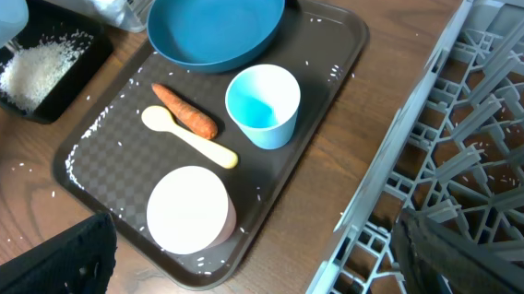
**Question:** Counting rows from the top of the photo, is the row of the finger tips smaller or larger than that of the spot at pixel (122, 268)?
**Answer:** Smaller

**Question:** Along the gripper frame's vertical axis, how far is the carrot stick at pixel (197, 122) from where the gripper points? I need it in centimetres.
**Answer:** down: 7.8

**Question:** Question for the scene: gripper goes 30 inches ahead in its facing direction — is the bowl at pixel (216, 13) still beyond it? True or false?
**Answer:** False

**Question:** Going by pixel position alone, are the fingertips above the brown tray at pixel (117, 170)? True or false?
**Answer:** False

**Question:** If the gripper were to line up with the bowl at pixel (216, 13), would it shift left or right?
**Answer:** left

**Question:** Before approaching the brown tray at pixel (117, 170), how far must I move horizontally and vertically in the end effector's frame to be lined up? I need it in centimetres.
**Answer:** left: 17.4, down: 14.3

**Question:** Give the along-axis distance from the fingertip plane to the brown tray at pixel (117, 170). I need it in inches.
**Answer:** 10.2

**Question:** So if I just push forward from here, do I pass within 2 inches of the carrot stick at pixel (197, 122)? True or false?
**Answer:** False

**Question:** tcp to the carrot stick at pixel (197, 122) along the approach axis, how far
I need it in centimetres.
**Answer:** 26.8

